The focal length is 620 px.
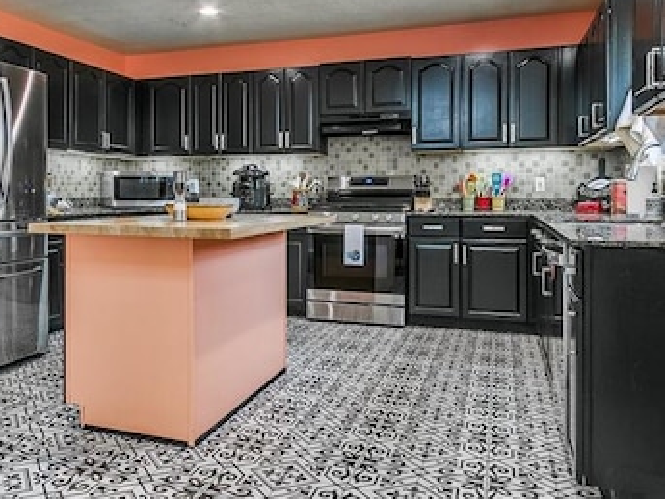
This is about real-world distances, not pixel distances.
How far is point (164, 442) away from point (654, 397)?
6.15 feet

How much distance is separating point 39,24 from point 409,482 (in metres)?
4.80

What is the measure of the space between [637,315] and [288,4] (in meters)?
3.62

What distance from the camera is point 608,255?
2223mm

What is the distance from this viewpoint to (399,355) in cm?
440

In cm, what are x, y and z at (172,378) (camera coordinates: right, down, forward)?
(-71, 56, 272)

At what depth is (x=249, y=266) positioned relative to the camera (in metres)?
3.28

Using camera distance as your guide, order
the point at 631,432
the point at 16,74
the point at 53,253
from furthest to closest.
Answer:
1. the point at 53,253
2. the point at 16,74
3. the point at 631,432

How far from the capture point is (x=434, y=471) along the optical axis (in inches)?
103

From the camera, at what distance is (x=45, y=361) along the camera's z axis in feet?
13.0

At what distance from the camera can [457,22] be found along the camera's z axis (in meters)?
5.53

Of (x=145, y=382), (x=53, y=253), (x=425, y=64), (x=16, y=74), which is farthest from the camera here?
(x=425, y=64)

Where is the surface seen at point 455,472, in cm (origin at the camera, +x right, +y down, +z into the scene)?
(46, 85, 260)

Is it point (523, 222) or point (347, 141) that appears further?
point (347, 141)

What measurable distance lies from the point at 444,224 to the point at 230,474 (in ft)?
10.5

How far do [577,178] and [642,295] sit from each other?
366cm

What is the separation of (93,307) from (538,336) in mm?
3265

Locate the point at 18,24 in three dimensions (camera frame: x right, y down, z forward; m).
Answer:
(-2.68, -1.92, 4.87)

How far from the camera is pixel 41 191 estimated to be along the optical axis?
3961 mm

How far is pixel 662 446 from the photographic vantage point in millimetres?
2220

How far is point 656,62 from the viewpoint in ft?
8.36

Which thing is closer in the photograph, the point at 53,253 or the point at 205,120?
the point at 53,253

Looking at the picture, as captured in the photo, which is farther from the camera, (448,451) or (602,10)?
(602,10)
